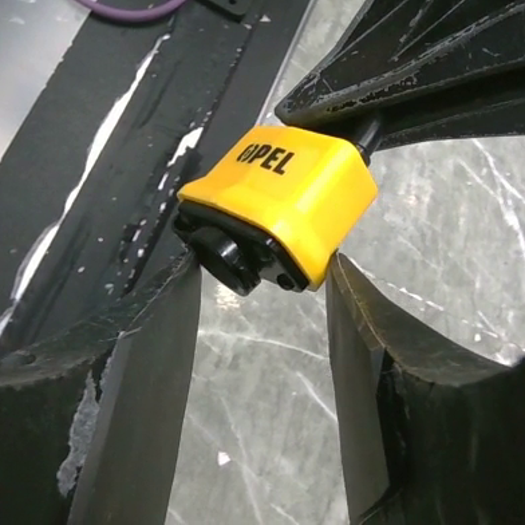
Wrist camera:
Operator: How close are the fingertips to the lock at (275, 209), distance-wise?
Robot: 3.0cm
